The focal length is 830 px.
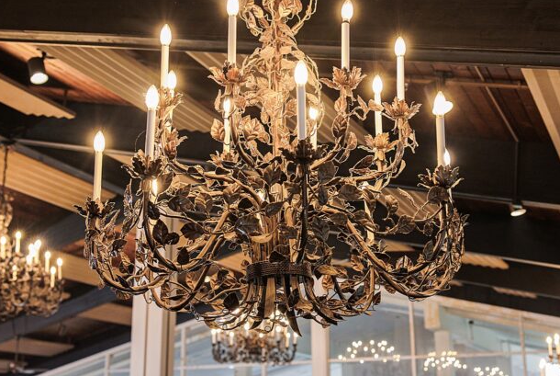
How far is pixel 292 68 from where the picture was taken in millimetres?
2568

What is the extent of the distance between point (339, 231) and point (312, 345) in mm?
10447

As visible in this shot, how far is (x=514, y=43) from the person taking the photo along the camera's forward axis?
3.05 meters

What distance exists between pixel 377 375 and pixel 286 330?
1.85m

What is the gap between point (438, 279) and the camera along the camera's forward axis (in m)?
2.41

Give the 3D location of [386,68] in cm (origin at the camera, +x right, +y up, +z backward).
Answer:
(58, 65, -451)

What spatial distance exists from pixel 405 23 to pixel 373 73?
59.4 inches

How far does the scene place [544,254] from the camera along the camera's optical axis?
6987 mm

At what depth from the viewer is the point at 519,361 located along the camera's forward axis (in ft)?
38.7

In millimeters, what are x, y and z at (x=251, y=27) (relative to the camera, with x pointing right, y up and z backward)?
(-92, 511, -2631)

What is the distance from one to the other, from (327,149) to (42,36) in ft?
6.43

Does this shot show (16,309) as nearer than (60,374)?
Yes

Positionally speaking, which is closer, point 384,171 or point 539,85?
point 384,171

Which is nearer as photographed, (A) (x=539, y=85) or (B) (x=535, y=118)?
(A) (x=539, y=85)

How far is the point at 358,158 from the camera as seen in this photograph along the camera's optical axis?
19.0 ft

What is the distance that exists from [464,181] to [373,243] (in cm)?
312

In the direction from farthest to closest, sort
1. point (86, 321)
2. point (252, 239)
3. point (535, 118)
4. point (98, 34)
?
point (86, 321) → point (535, 118) → point (98, 34) → point (252, 239)

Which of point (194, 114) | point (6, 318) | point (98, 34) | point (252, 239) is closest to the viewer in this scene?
point (252, 239)

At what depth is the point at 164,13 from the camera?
3.56 metres

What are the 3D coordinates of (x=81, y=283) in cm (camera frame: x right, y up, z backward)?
(-284, -136, -1184)

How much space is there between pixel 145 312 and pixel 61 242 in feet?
12.8

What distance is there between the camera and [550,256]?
6986mm

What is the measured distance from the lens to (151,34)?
3.57 meters
